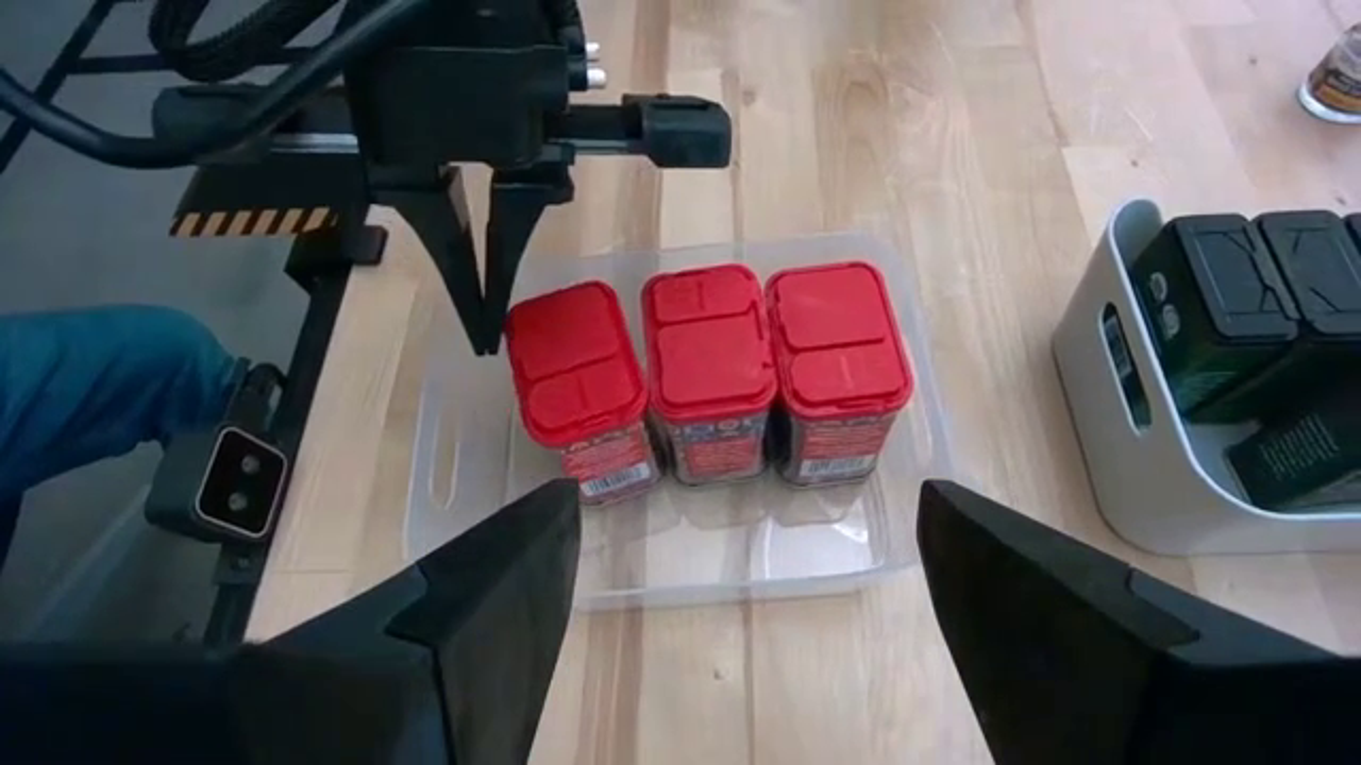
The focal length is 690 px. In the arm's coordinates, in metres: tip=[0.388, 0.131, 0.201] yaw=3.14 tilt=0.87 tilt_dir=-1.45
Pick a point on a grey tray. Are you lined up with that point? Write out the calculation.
Grey tray: at (1106, 417)
Spot straight below the gripper: (785, 667)
Offset right in the picture ≈ 0.143 m
Offset up in the picture ≈ 0.092 m
Picture right, in the arm's axes = (cos(yaw), sin(yaw)) = (cos(3.14), sin(3.14)) = (-1.000, 0.002)
Picture up, in the arm's axes = (-sin(yaw), cos(yaw)) = (-0.002, -1.000)
Move = offset right * picture right + offset up * picture up = 0.143 * (-1.000, 0.002) + 0.092 * (-0.002, -1.000) = (-0.143, -0.092) m
New position = tip + move = (0.388, 0.131) + (-0.143, -0.092) = (0.245, 0.039) m
Length of the move = sqrt((-0.143)^2 + (-0.092)^2) = 0.170 m
Lined up (within 0.02 m)? 0.170 >= 0.02, so no
